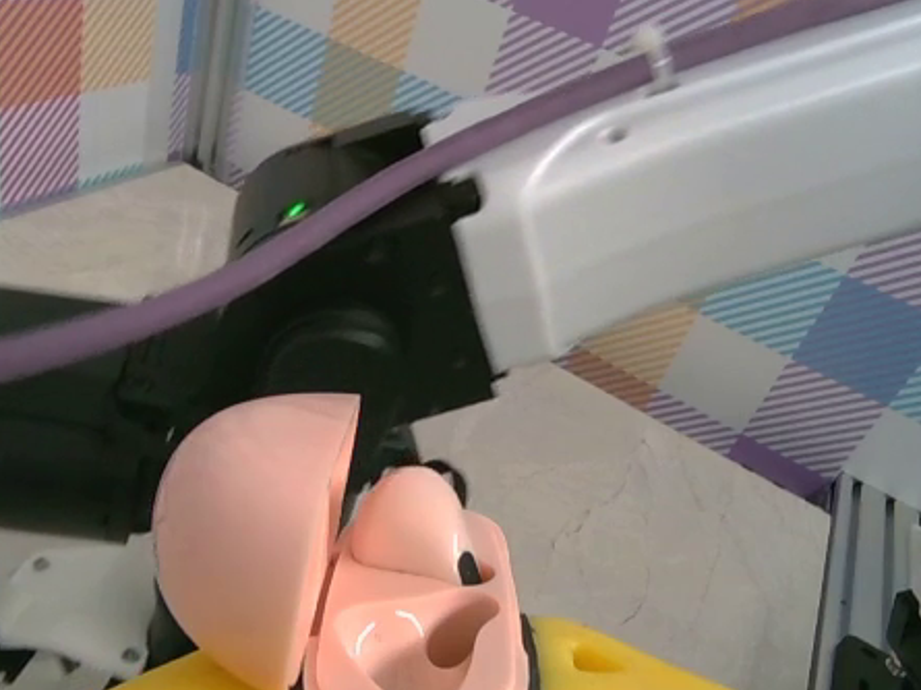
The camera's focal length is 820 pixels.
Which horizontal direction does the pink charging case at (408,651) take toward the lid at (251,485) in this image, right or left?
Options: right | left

left

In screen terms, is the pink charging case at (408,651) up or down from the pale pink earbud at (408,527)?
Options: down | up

down

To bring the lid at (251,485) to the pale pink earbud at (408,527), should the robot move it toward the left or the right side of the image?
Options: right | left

right

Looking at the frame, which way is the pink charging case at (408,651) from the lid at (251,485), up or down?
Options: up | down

down

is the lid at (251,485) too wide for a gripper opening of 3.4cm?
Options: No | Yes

No

